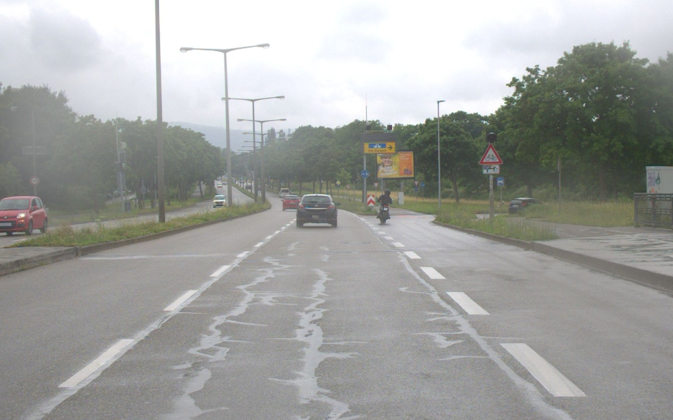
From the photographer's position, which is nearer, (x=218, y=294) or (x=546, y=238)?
(x=218, y=294)

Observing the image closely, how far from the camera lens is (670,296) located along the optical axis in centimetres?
1782

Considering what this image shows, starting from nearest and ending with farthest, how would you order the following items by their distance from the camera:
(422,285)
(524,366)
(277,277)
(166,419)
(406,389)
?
(166,419)
(406,389)
(524,366)
(422,285)
(277,277)

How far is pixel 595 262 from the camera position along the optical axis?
83.7 feet

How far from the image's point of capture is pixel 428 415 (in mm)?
8450

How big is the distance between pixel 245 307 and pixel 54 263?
30.9 ft

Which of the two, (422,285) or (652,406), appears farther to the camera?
(422,285)

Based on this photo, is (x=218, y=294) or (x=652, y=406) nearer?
(x=652, y=406)

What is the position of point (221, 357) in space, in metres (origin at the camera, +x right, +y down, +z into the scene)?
(-1.01, 1.29, 11.10)

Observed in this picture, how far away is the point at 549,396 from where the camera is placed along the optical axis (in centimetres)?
952

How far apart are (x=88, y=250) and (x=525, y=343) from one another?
16344 millimetres

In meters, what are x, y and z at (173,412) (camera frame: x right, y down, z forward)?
(-1.11, 1.37, 8.64)

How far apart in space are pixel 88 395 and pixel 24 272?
12691 millimetres

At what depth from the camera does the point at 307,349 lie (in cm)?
1190

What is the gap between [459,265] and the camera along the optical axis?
24.6 metres

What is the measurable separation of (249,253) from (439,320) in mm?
13515

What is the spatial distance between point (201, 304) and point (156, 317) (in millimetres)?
1746

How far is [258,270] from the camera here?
74.5 ft

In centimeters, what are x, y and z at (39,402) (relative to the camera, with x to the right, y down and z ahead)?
(-208, 135, 892)

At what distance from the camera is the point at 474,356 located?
11.7 meters

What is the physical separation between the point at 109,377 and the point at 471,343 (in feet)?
13.2

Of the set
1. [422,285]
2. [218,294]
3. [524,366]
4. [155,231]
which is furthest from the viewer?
[155,231]

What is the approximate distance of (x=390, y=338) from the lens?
1285cm
